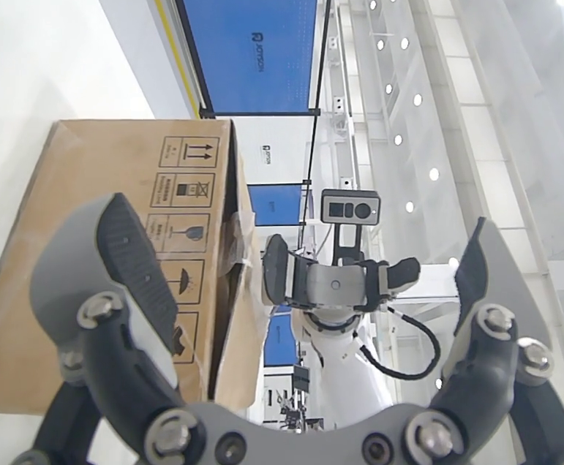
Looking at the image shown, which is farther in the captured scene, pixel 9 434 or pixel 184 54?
pixel 184 54

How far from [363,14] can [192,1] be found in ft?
24.43

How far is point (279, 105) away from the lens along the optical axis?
3.10m

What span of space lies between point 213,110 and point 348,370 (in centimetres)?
316.5

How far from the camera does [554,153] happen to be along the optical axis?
444.3 cm

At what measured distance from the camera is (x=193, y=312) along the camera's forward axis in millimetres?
254

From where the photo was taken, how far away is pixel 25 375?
0.24 m

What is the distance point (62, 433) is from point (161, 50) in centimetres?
257.3

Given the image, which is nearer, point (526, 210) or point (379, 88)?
point (526, 210)

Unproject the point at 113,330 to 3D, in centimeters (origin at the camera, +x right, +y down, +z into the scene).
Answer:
(-3.7, 2.1, 7.9)

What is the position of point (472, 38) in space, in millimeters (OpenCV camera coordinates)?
(3248, -3322, 5470)

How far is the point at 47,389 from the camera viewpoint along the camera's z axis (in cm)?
23.7

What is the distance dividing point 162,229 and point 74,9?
10.19 inches

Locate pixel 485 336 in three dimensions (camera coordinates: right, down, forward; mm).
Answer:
(47, 24, 78)

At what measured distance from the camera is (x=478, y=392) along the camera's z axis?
69mm

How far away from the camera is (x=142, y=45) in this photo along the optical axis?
1.95 m

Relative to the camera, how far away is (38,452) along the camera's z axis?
71 mm

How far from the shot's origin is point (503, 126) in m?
4.99

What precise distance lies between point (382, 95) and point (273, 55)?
5911mm

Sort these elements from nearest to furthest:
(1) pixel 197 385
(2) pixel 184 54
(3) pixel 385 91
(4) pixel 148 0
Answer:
1. (1) pixel 197 385
2. (4) pixel 148 0
3. (2) pixel 184 54
4. (3) pixel 385 91

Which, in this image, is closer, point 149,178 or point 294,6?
point 149,178

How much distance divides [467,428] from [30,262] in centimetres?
30.3

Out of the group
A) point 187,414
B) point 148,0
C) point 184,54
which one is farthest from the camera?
point 184,54
